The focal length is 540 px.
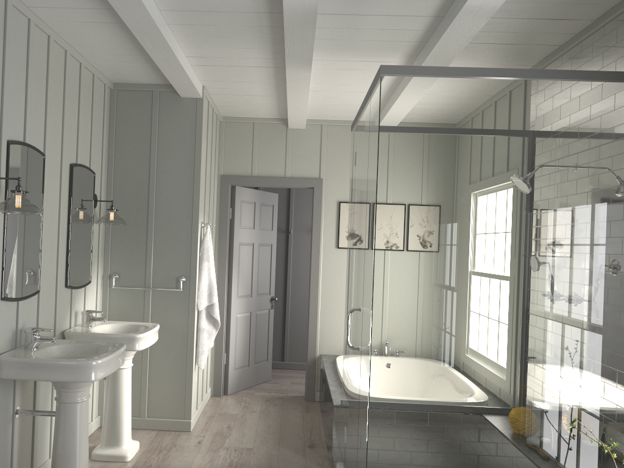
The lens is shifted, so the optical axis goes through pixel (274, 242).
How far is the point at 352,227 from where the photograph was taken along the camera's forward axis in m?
3.38

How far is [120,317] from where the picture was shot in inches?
172

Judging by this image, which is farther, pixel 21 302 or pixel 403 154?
pixel 21 302

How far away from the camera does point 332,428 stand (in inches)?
145

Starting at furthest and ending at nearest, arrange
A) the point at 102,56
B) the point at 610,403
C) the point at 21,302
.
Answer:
the point at 102,56
the point at 21,302
the point at 610,403

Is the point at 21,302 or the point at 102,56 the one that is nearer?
the point at 21,302

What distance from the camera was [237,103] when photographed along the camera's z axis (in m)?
4.85

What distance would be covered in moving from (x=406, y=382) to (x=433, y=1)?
1879 mm

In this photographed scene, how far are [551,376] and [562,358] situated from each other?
0.10m

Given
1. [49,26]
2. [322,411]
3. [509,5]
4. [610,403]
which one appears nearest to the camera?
[610,403]

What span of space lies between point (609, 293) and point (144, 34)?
8.88 feet

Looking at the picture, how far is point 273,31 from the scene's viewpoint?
3.16m

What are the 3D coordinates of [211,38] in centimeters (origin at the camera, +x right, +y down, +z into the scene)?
(-38, -125, 331)

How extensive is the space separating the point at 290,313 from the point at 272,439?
250 centimetres

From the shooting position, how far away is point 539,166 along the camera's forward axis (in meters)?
2.42

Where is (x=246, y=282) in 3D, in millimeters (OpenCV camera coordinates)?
(-290, 416, 5606)

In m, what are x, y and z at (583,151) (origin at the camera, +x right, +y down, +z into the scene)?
(1.39, -0.41, 2.41)

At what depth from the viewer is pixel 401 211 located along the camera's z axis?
2440mm

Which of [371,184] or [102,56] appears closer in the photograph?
[371,184]

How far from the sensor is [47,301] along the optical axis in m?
3.38

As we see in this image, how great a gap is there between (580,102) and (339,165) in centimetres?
300

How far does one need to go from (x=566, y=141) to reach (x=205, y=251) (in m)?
2.80

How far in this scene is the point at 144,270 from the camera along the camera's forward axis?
14.3ft
